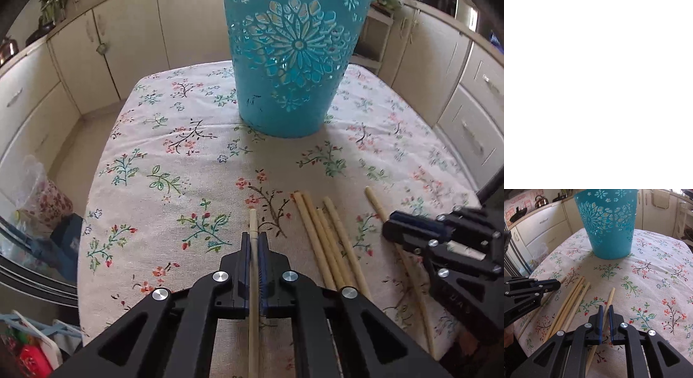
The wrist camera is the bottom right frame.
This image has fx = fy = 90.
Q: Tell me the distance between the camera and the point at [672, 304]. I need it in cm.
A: about 10.6cm
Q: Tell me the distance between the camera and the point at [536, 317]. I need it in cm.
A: about 13.9cm
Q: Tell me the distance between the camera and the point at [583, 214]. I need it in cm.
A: about 13.0cm
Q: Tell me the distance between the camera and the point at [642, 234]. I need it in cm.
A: about 26.3cm
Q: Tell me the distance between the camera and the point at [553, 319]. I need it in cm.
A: about 13.2cm
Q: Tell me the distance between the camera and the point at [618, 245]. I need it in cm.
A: about 16.9cm
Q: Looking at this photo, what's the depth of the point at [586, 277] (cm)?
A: about 17.8cm
